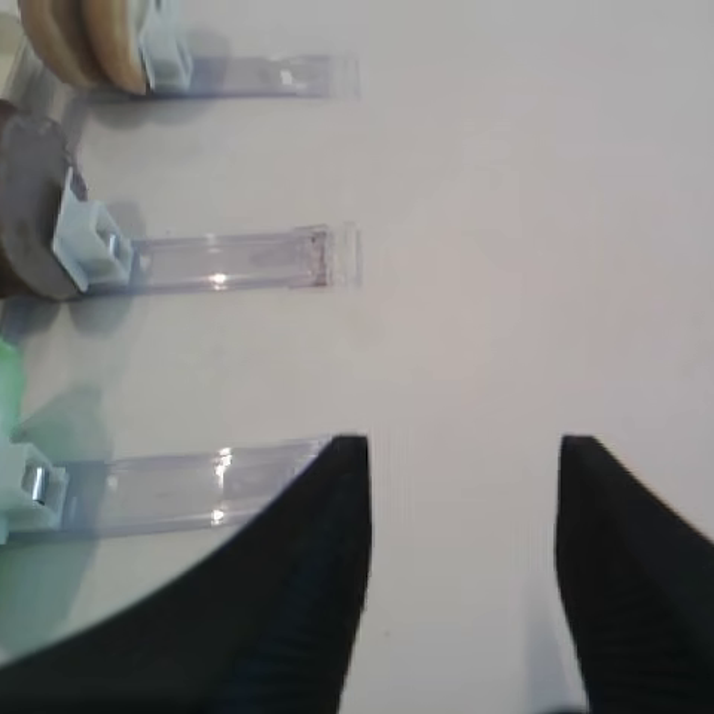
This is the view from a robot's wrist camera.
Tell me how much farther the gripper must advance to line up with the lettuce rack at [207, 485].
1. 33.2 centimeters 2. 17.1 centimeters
2.
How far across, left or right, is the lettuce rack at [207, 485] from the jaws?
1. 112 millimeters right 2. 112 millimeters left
2.
